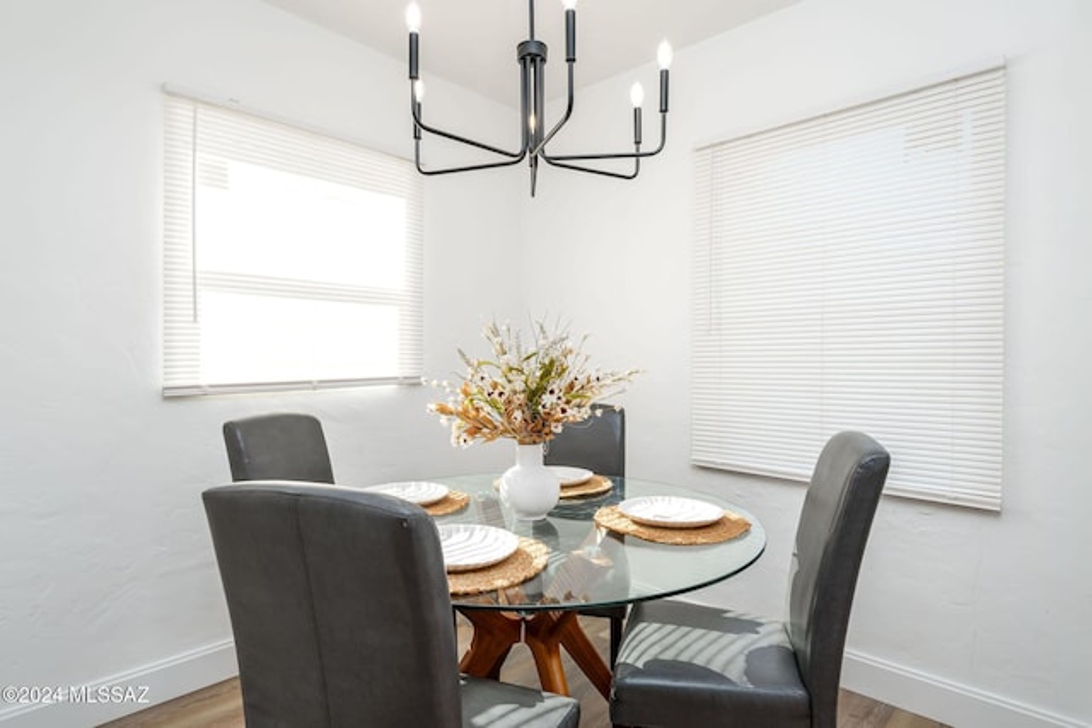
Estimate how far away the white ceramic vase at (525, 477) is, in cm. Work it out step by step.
Edges: (529, 443), (529, 520)
Real size ≈ 21.9 cm
Size in pixels = 520 − 443 = 77 px
Focal length ≈ 620 px
Distance from the camera = focal length × real size / size in pixels = 620 × 21.9 / 77 = 176.3 cm
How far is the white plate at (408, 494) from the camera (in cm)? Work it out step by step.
Edges: (368, 489), (449, 490)
Real size ≈ 26.3 cm
Size in pixels = √((449 − 368)² + (490 − 489)²) = 81 px
Distance from the camera = focal length × real size / size in pixels = 620 × 26.3 / 81 = 201.3 cm
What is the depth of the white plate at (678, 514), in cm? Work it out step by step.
Edges: (618, 508), (725, 514)
Real size ≈ 31.0 cm
Size in pixels = √((725 − 618)² + (514 − 508)²) = 107 px
Distance from the camera = focal length × real size / size in pixels = 620 × 31.0 / 107 = 179.6 cm
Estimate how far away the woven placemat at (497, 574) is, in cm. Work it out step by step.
Edges: (451, 595), (548, 548)
Real size ≈ 23.7 cm
Size in pixels = √((548 − 451)² + (595 − 548)²) = 108 px
Distance from the camera = focal length × real size / size in pixels = 620 × 23.7 / 108 = 136.1 cm
